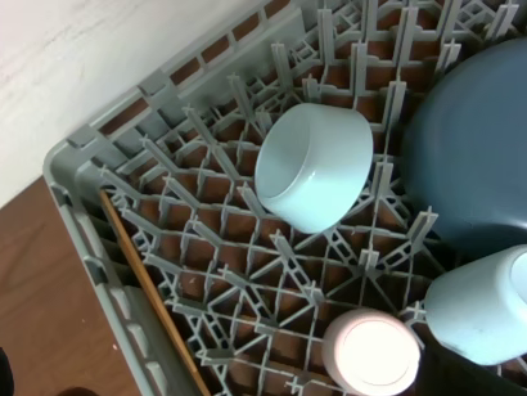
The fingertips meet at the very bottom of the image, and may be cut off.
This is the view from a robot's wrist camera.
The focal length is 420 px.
(1) L/R offset to the grey rack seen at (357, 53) from the tips?
1) 139 millimetres to the right 2) 139 millimetres to the left
Solution: 1)
(2) What's the vertical misalignment between the gripper heading and the grey rack, seen in the wrist cam?
1) 60 millimetres down 2) 60 millimetres up
Solution: 2)
(3) What distance is the grey rack from the camera at?
1) 589 millimetres 2) 910 millimetres 3) 381 millimetres 4) 1407 millimetres
Solution: 3)
